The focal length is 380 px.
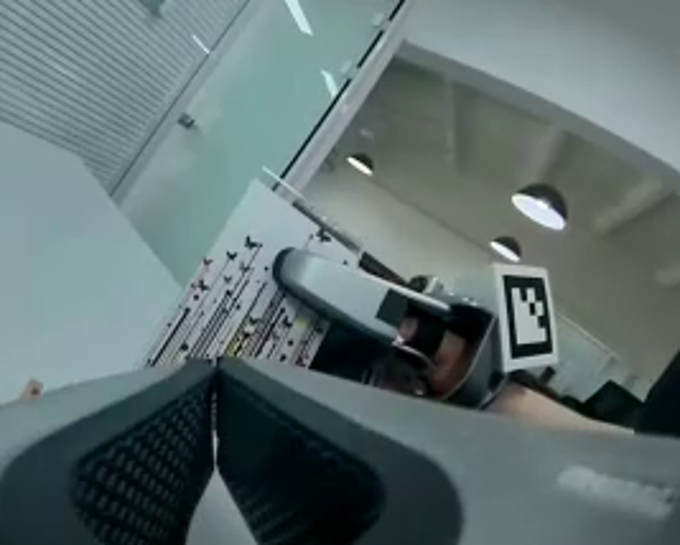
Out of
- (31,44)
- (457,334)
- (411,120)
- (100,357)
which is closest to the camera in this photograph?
(457,334)

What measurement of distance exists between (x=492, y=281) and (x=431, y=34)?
2258mm

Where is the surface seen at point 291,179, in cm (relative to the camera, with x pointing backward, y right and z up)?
(-201.0, -24.6, 49.0)

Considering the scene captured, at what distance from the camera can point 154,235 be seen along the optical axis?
2.05 meters

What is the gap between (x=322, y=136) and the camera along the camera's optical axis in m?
1.99

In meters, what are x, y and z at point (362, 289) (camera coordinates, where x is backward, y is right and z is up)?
(-0.228, 0.013, -0.009)

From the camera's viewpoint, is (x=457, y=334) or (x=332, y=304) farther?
(x=457, y=334)

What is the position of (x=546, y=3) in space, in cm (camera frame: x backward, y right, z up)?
(-189.0, 131.0, 144.1)

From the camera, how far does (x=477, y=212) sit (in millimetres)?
5382

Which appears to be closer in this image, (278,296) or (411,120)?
(278,296)

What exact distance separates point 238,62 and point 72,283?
1639 millimetres

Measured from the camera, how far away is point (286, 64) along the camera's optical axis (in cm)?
185.5

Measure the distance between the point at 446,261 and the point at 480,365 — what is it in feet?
17.48

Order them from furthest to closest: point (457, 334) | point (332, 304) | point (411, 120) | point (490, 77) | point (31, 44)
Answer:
point (411, 120)
point (490, 77)
point (31, 44)
point (457, 334)
point (332, 304)

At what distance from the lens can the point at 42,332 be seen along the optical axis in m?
0.34

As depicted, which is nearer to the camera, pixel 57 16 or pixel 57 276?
pixel 57 276

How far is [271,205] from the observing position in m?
0.23

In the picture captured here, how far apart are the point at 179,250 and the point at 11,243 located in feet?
5.69

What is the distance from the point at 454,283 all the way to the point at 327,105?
1896 mm

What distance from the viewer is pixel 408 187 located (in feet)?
17.79

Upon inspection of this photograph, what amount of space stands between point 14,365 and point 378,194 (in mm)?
5358

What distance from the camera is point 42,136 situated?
77.8 centimetres

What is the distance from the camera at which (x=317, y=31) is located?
1.86 metres
